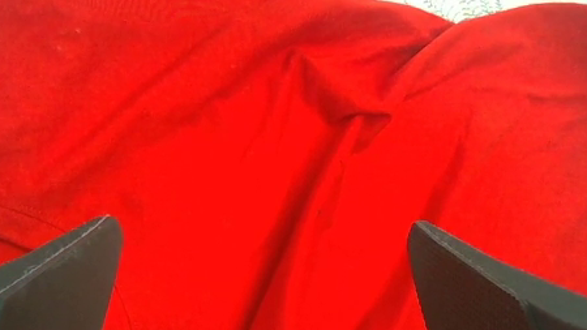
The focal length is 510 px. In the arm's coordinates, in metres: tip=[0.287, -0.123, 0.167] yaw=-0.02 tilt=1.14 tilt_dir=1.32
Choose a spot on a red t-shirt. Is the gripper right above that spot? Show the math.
Red t-shirt: at (158, 67)
Going straight down, the gripper lands at: (140, 250)
Gap right in the image ≈ 0.003 m
Gap up in the image ≈ 0.105 m
Image right, in the arm's axes = (cos(yaw), sin(yaw)) = (cos(-0.02), sin(-0.02)) = (1.000, -0.020)
Image up, in the arm's axes = (-sin(yaw), cos(yaw)) = (0.020, 1.000)
Move = gap right × image right + gap up × image up = 0.003 × (1.000, -0.020) + 0.105 × (0.020, 1.000) = (0.005, 0.105) m
New position = tip + move = (0.287, -0.123) + (0.005, 0.105) = (0.292, -0.018) m
Distance to move = √(0.005² + 0.105²) = 0.105 m
Lined up (within 0.02 m)? 0.105 ≥ 0.02, so no
